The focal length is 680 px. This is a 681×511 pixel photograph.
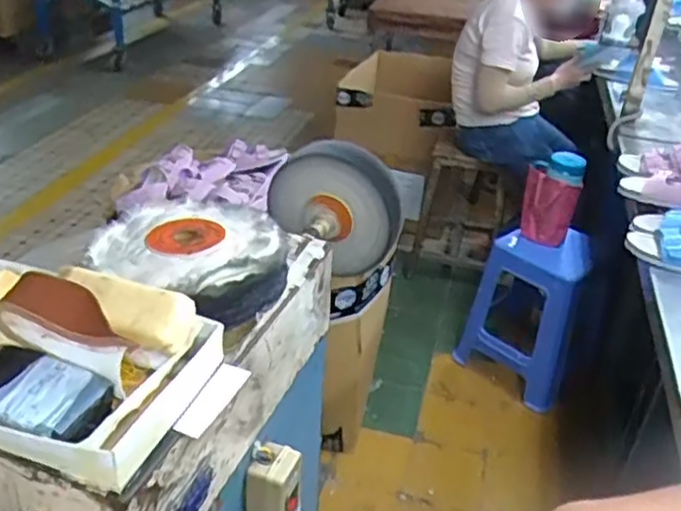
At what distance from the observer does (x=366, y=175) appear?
43.19 inches

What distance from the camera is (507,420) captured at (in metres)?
2.146

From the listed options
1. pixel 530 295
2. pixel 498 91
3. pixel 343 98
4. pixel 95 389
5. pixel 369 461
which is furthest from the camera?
pixel 343 98

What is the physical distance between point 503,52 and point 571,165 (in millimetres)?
419

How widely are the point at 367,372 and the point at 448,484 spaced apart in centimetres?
38.0

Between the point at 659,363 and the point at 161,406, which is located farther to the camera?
the point at 659,363

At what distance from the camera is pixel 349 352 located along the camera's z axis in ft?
5.704

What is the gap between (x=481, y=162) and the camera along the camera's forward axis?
97.02 inches

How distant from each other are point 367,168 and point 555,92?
59.15 inches

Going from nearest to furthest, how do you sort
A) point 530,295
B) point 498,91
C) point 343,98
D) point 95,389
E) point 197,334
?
point 95,389 → point 197,334 → point 498,91 → point 530,295 → point 343,98

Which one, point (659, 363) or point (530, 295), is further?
point (530, 295)

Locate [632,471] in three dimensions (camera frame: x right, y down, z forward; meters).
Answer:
(0.589, 0.435, 1.375)

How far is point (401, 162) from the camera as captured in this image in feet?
9.568

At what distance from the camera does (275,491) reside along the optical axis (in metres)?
0.817

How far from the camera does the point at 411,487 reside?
1.854 meters

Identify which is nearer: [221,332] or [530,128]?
[221,332]

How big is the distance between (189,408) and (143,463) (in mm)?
72

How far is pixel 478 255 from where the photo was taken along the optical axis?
288.4 cm

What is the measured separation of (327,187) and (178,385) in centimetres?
57.2

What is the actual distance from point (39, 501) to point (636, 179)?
131.3cm

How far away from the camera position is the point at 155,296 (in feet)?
2.157

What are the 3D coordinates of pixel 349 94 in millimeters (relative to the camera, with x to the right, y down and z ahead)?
(36, -648, 2737)

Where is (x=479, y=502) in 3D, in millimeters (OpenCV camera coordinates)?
(375, 667, 1842)
